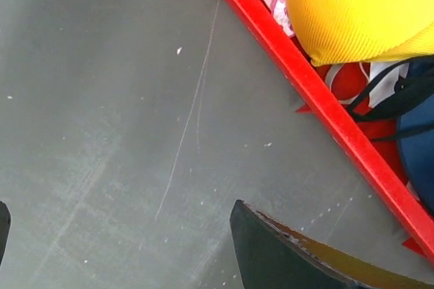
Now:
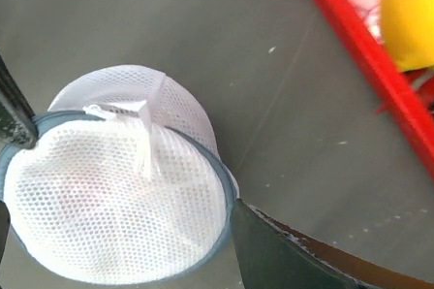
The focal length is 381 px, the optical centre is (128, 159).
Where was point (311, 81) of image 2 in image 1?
[226, 82]
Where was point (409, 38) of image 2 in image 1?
[323, 35]
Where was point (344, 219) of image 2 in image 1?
[280, 221]
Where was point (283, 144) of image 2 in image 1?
[209, 156]
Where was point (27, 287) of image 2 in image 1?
out of view
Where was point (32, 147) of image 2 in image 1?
out of view
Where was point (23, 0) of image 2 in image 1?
out of view
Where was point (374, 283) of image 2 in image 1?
on the gripper
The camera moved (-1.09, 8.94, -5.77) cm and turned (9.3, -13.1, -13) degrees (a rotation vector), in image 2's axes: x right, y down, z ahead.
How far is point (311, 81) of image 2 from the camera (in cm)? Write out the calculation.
In image 1: (226, 82)
Lens distortion: small
Corrected for the turn = (226, 82) rotated by (-9.3, 13.1, 13) degrees = (333, 177)
Shift in y = 177 - 81 = 96 px
Pixels from centre = 177 - 159 = 18 px
Depth = (focal length * move down - pixels from centre * move ahead) / shift = (381 * 8.94 - 18 * (-5.77)) / 96 = (3406.14 - (-103.86)) / 96 = 3510 / 96 = 36.6 cm
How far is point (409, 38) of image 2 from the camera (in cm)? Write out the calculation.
In image 1: (323, 35)
Lens distortion: small
Corrected for the turn = (323, 35) rotated by (-9.3, 13.1, 13) degrees = (461, 149)
Shift in y = 149 - 38 = 111 px
Pixels from centre = 149 - 159 = -10 px
Depth = (focal length * move down - pixels from centre * move ahead) / shift = (381 * 8.94 - (-10) * (-5.77)) / 111 = (3406.14 - 57.7) / 111 = 3348.44 / 111 = 30.2 cm
